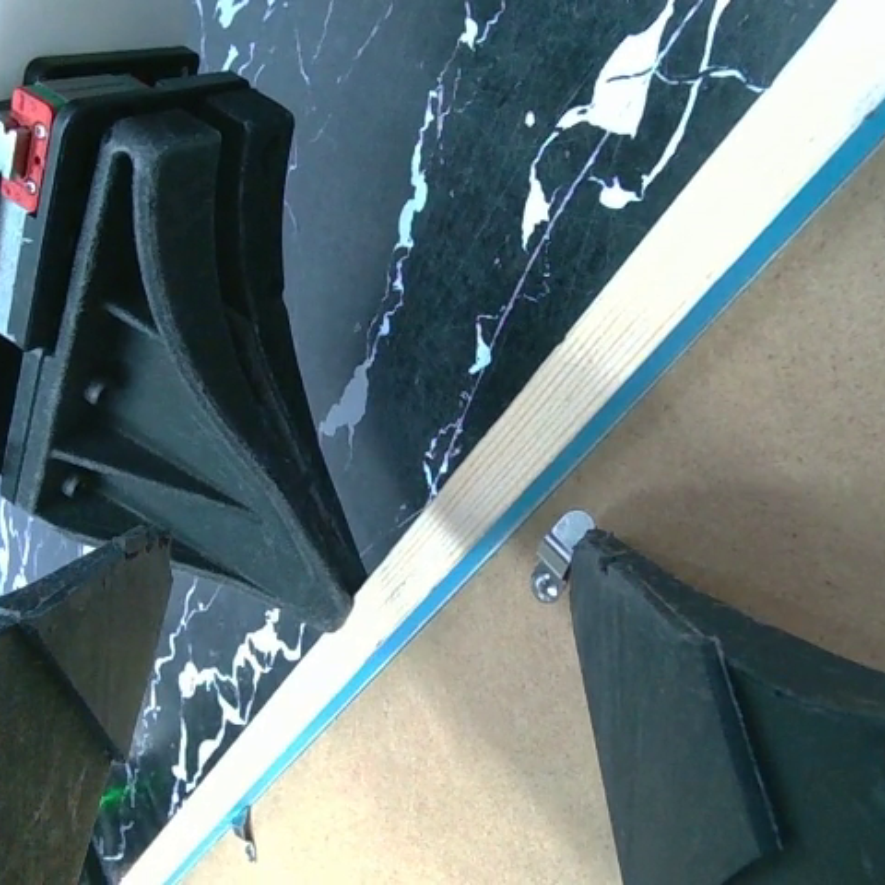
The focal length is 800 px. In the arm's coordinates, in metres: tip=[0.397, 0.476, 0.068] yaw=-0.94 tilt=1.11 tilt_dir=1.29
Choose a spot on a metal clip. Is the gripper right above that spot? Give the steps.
Metal clip: at (552, 554)
Spot straight below the gripper: (493, 524)
Gap right in the picture ≈ 0.013 m
Gap up in the picture ≈ -0.006 m
Picture right, in the arm's axes = (cos(yaw), sin(yaw)) = (cos(-0.94), sin(-0.94)) = (0.590, -0.808)
Picture up, in the arm's axes = (-sin(yaw), cos(yaw)) = (0.808, 0.590)
Move = gap right × picture right + gap up × picture up = 0.013 × (0.590, -0.808) + (-0.006) × (0.808, 0.590) = (0.003, -0.014) m
Target = tip + move = (0.397, 0.476) + (0.003, -0.014) = (0.400, 0.462) m
Length of the move = √(0.003² + (-0.014)²) = 0.014 m
Lined up (within 0.02 m)? 0.014 < 0.02, so yes
